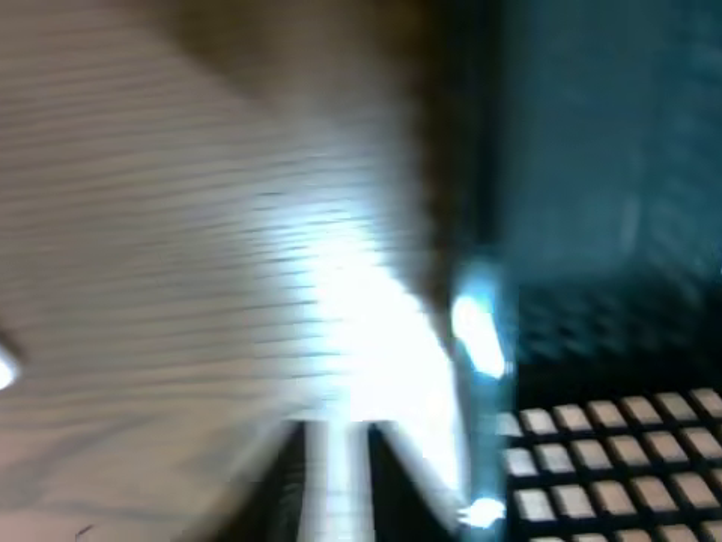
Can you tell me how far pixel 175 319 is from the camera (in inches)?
6.86

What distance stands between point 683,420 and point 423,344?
0.309ft

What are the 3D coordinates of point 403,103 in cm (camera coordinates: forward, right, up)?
(14.6, 1.2, 5.0)

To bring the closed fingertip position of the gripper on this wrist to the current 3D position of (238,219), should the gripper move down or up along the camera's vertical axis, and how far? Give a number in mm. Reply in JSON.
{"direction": "up", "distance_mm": 51}

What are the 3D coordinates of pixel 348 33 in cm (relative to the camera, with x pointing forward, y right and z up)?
(13.6, -0.4, 6.6)

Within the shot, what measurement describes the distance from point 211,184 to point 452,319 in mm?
99

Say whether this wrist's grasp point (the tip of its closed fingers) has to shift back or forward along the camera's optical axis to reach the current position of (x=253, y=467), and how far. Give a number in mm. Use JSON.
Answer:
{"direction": "back", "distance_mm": 24}

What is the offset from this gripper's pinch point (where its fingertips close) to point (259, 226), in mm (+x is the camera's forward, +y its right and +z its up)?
(65, -27, 49)

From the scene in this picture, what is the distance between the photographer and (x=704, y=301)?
7.32 inches

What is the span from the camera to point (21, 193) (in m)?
0.147

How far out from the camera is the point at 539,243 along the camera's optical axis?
0.169m

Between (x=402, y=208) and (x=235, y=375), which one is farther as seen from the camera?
(x=235, y=375)

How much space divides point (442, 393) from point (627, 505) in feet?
0.235

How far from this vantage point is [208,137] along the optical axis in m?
0.145

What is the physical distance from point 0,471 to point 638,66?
0.285 metres

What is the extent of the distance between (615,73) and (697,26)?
2.3 cm

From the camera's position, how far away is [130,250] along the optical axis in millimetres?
160

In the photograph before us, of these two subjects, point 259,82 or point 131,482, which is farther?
point 131,482

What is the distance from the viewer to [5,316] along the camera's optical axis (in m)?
0.167

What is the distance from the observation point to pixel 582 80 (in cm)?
14.5

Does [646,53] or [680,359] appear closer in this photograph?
[646,53]

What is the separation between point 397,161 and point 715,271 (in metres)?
0.123

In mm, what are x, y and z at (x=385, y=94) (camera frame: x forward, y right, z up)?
(144, 7, 52)

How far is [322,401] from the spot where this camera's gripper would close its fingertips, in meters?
0.106

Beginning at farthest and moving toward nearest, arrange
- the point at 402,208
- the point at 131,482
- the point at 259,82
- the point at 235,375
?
1. the point at 131,482
2. the point at 235,375
3. the point at 402,208
4. the point at 259,82

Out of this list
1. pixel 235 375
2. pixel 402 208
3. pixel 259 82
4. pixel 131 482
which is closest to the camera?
pixel 259 82

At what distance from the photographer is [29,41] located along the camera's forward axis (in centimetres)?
12.8
